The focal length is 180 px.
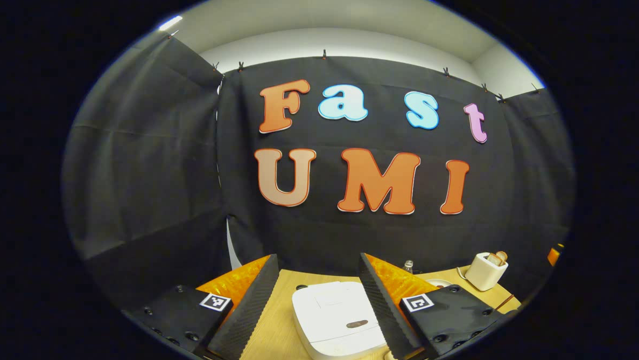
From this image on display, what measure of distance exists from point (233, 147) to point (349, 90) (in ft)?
2.20

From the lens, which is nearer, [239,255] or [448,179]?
[448,179]

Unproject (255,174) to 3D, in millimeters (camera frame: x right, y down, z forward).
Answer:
(-321, -34, 821)

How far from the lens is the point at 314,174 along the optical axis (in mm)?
743

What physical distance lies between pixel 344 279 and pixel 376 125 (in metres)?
0.82

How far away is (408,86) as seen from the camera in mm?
658

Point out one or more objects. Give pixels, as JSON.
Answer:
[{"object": "closed rice cooker", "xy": [338, 327]}]

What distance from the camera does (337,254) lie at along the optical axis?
0.75 m

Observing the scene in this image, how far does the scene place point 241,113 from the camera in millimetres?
810

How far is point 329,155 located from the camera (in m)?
0.73

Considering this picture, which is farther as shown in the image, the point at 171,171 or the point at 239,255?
the point at 239,255

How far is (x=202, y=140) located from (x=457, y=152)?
4.090 ft

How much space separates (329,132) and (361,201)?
1.207 ft

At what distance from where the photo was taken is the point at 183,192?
546 mm

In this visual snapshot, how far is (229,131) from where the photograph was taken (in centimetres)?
80.4

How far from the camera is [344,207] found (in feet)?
2.38

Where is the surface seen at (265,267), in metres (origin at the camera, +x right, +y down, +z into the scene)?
(-0.043, 0.078, 0.114)

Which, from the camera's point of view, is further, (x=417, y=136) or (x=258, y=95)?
(x=258, y=95)
